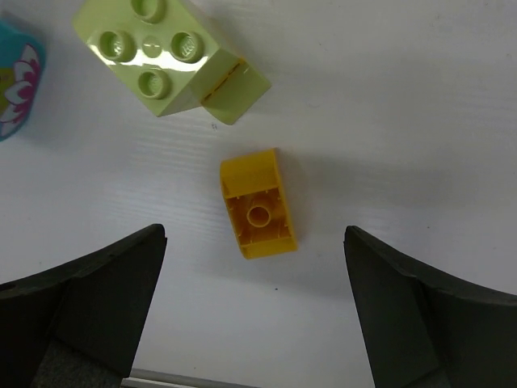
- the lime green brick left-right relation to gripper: left
